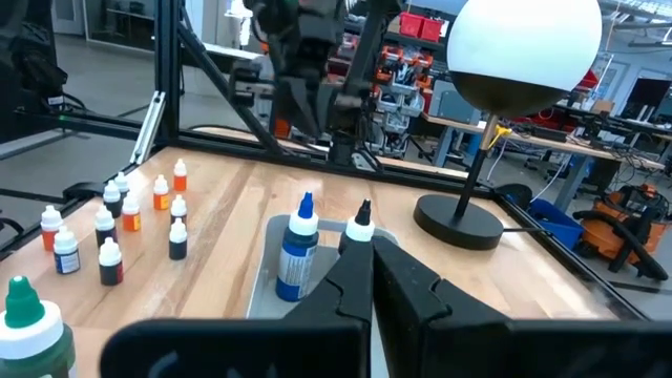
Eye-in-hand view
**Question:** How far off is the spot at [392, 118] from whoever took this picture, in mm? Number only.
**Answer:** 2222

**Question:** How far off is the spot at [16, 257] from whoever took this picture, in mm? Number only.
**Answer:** 336

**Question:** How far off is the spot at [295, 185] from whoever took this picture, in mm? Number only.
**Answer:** 633

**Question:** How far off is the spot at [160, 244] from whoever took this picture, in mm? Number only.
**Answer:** 400

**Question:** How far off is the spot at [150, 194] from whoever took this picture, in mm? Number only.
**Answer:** 499

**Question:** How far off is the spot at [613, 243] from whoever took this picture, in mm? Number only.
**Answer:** 2310

